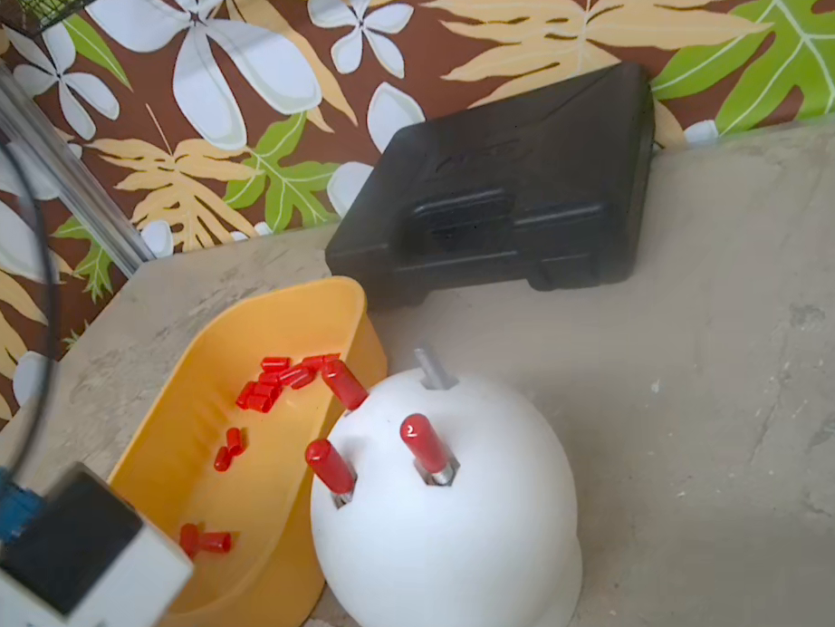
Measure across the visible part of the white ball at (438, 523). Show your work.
Actual size ~ 10.5 cm
Edge pixels: (312, 523), (575, 523)
Size in the image = 575 - 312 = 263 px
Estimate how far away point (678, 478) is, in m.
0.303
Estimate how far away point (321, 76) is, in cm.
59.8
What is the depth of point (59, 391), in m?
0.695
